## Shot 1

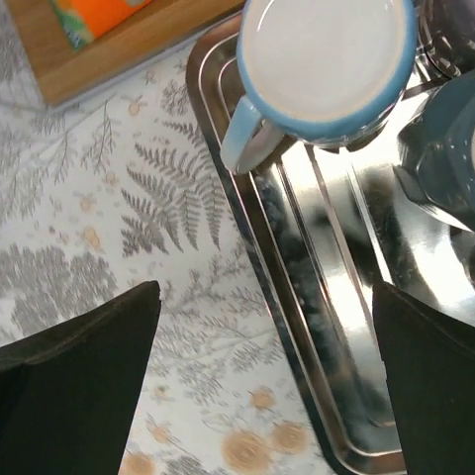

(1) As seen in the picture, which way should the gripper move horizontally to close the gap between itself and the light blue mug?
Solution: Right.
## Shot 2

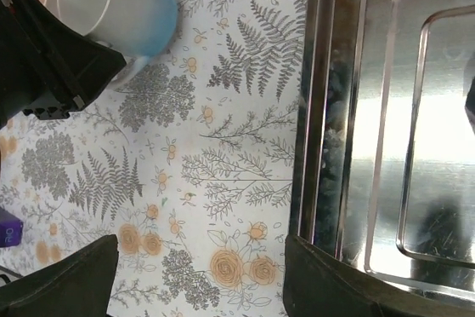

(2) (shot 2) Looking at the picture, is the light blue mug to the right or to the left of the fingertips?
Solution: Left.
